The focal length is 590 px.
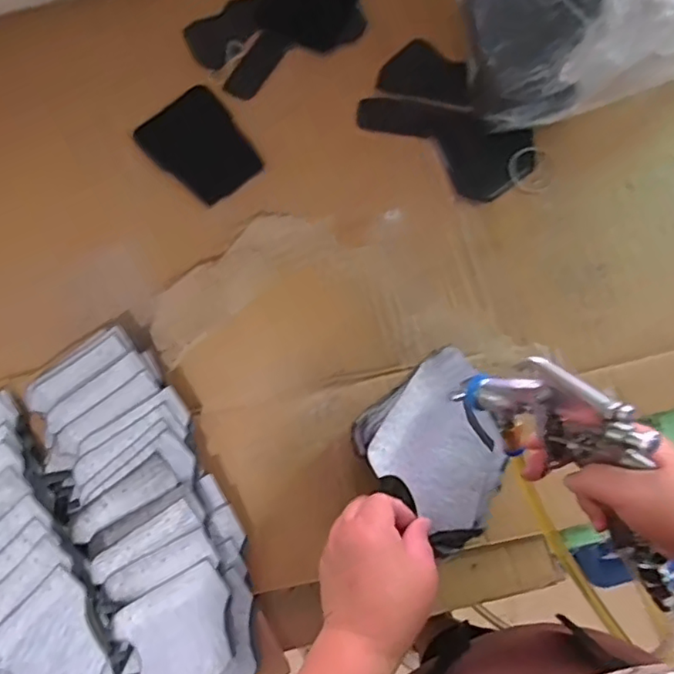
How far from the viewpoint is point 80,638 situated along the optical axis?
0.479 meters

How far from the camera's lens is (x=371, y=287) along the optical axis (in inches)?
24.20

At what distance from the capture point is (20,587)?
1.591 feet

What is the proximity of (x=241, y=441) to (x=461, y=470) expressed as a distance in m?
0.210

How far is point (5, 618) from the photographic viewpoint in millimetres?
473

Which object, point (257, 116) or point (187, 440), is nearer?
point (187, 440)

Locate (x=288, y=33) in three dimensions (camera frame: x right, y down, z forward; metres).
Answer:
(-0.057, -0.329, 0.704)

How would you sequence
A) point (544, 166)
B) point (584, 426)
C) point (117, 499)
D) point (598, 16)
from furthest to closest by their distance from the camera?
point (544, 166), point (598, 16), point (117, 499), point (584, 426)

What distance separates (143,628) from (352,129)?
532 mm

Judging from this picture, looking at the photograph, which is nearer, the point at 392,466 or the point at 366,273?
the point at 392,466

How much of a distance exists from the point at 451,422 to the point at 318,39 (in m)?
0.463

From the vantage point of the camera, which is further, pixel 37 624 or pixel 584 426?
pixel 37 624

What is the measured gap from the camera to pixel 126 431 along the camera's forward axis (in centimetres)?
52.5

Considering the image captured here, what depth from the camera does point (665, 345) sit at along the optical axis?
622 mm

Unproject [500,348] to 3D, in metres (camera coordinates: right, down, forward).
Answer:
(0.158, 0.015, 0.604)

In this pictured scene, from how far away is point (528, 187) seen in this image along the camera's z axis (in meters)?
0.654

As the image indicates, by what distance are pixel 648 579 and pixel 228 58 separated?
646mm

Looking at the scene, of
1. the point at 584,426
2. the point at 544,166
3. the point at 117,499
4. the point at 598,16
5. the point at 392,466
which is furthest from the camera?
the point at 544,166

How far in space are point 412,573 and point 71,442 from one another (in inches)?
12.92

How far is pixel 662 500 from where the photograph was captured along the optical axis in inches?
14.33

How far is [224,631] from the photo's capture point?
0.484 meters

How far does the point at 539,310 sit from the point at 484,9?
0.888 feet

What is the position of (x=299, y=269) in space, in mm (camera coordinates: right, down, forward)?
(-40, -65, 613)
